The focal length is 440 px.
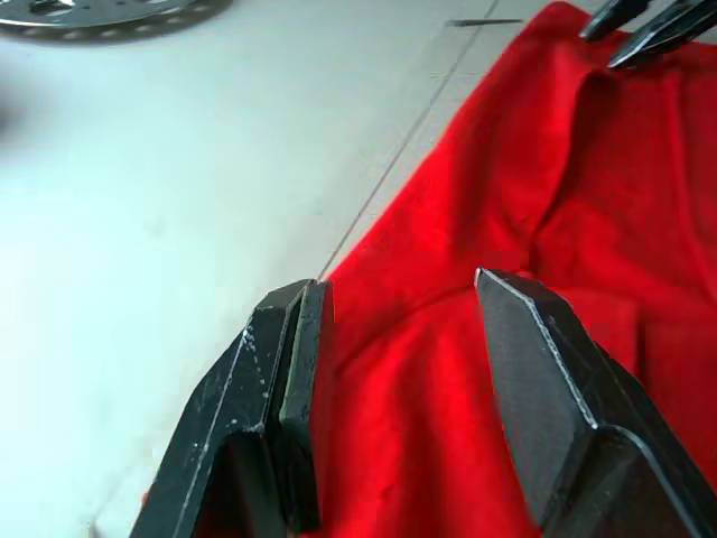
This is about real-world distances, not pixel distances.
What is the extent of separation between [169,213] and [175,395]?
82 millimetres

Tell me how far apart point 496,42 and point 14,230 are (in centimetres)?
32.2

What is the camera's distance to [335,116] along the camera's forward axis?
0.808 ft

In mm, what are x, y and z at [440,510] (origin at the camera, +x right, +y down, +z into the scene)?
(22, 67, 120)

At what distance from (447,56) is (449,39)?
2.6cm

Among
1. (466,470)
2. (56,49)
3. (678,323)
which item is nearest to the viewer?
(466,470)

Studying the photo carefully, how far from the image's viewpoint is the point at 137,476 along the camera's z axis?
126mm

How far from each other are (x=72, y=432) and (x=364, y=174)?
159 mm

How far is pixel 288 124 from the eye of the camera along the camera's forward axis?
0.237 meters

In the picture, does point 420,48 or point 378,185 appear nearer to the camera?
point 378,185

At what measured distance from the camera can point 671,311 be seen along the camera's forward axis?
0.174 meters

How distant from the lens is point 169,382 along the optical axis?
0.143 metres

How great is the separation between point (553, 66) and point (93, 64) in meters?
0.276

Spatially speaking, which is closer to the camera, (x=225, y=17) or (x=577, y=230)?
(x=577, y=230)

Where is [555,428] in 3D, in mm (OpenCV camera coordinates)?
(28, 23, 63)

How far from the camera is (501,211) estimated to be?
0.661ft

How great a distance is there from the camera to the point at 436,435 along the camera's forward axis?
13.3cm

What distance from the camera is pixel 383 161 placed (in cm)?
22.8

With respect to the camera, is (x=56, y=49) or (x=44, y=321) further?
(x=56, y=49)

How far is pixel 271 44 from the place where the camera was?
28.5 centimetres

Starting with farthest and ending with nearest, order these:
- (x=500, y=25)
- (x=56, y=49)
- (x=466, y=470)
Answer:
(x=500, y=25) > (x=56, y=49) > (x=466, y=470)

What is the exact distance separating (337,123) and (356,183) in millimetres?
48

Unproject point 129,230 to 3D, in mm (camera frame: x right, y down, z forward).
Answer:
(-94, -15, 179)
